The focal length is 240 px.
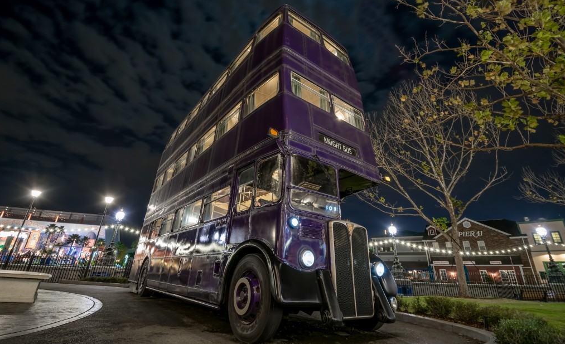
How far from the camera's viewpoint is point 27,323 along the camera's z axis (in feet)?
12.5

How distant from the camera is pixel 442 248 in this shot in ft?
117

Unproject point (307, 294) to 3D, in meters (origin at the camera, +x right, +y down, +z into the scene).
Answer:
(0.37, 1.82, 3.57)

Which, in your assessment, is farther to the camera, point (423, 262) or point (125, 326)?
point (423, 262)

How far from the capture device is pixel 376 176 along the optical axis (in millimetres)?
6109

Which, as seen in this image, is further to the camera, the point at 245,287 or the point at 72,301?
the point at 72,301

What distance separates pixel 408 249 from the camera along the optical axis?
134 feet

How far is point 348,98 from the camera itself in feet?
23.6

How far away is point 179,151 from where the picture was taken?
11596 millimetres

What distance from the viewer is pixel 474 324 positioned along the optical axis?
5.44 m

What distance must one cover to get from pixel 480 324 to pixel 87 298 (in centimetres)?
1052

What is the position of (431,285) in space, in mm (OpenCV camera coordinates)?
(10694, 8115, 17116)

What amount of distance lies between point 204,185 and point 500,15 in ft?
24.1

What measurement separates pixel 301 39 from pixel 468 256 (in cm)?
3980

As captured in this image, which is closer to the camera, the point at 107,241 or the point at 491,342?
the point at 491,342

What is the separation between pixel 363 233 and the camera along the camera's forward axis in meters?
4.72

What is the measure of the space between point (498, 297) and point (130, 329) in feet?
67.6

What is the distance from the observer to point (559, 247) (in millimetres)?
29657

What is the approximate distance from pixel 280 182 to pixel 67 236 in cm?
6383

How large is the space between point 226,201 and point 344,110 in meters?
4.11

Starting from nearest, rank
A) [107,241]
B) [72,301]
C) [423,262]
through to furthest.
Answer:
1. [72,301]
2. [423,262]
3. [107,241]

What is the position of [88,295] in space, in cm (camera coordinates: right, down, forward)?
(-671, 427, 831)

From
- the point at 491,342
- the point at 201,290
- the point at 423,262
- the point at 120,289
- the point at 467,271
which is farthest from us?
the point at 423,262
